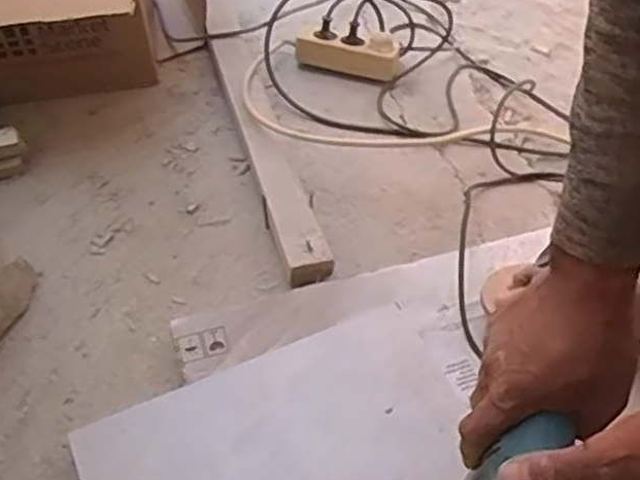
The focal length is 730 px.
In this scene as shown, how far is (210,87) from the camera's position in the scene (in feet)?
3.659

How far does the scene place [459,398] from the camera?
0.790m

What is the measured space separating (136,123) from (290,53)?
10.76 inches

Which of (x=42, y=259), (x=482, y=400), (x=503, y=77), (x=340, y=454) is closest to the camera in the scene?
(x=482, y=400)

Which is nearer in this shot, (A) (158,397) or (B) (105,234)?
(A) (158,397)

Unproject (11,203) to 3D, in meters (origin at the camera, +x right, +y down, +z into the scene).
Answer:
(-0.418, -0.050, 0.983)

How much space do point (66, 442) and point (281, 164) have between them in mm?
426

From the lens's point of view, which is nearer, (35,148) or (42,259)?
(42,259)

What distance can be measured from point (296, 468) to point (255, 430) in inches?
2.35

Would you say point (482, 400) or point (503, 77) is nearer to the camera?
point (482, 400)

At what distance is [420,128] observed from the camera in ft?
3.504

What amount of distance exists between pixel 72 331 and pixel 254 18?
0.616m

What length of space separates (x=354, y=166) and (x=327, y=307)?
0.244 m

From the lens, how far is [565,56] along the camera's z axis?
1221mm

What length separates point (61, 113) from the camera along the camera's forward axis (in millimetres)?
1088

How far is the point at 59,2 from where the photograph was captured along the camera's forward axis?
867mm

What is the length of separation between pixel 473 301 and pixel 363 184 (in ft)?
0.750

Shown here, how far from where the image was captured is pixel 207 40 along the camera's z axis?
3.773 ft

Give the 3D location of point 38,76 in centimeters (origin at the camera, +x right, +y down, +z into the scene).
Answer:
(-41.6, -24.1, 107.1)

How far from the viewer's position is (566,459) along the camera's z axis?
0.365 m

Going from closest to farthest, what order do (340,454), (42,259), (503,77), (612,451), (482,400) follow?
(612,451)
(482,400)
(340,454)
(42,259)
(503,77)

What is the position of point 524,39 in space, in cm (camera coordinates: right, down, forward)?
(35.1, -34.5, 125.4)

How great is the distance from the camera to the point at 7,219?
3.152 feet
